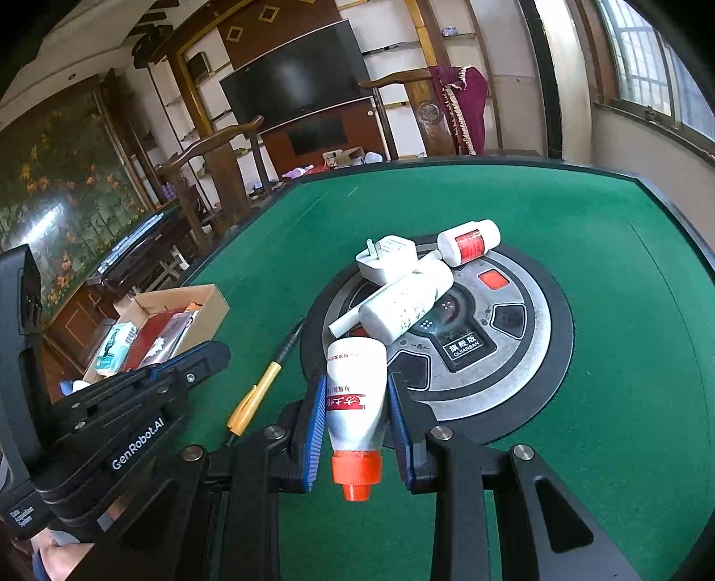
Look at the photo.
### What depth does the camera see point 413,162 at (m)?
0.506

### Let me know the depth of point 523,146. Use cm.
149.7

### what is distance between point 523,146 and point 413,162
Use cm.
177.5

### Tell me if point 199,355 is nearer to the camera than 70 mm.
No

